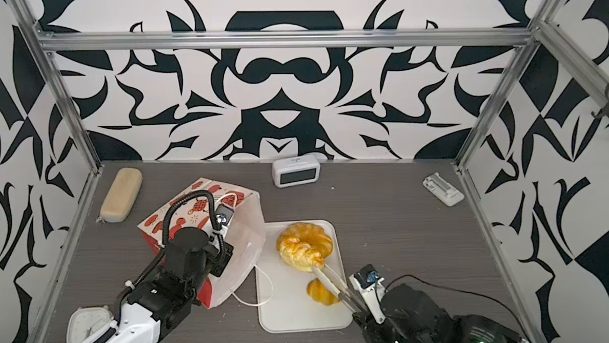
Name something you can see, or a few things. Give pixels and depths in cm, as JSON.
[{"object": "white digital alarm clock", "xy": [287, 171], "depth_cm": 112.4}, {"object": "beige glasses case", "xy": [124, 184], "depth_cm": 112.3}, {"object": "small white remote device", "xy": [441, 189], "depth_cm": 114.9}]
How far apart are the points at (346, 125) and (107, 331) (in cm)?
90.7
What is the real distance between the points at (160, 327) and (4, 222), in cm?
53.7
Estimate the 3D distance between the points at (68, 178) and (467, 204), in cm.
116.6
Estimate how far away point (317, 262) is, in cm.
81.2
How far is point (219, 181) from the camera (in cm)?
98.5
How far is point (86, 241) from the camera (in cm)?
108.5
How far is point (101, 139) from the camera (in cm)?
121.0
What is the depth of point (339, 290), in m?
0.771
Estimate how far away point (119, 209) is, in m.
1.071
